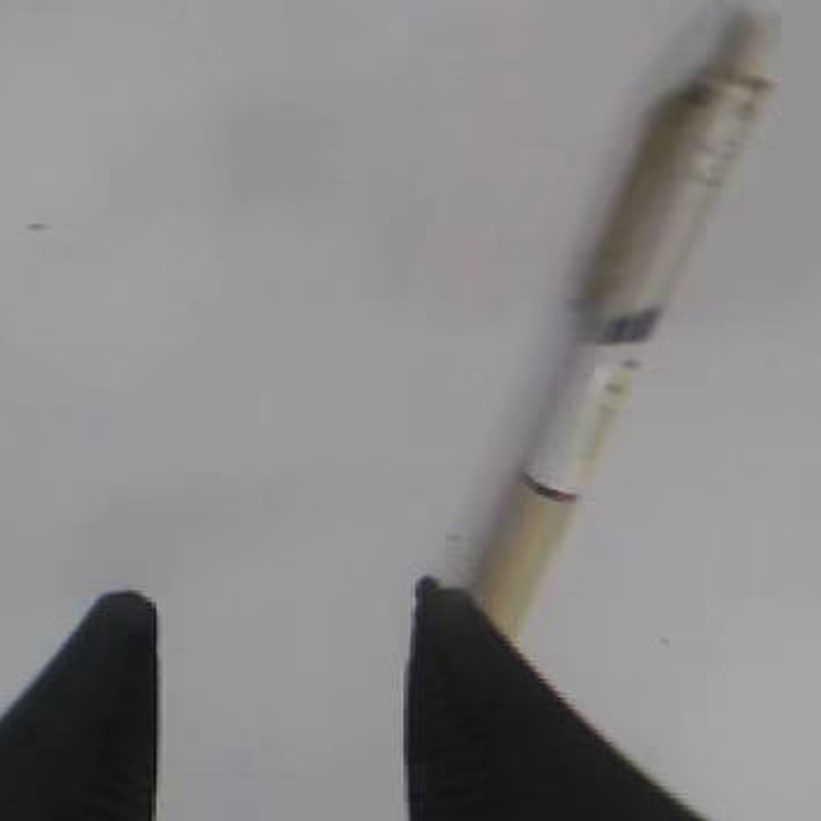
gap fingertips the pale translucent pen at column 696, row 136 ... 5.1 inches.
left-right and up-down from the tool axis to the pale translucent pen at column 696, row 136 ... 2.9 inches to the right, 1.5 inches up.
